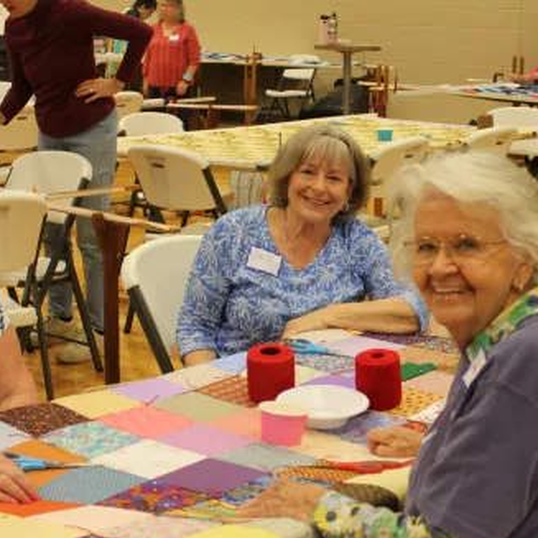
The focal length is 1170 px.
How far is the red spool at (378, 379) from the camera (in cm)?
220.1
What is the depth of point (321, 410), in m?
2.17
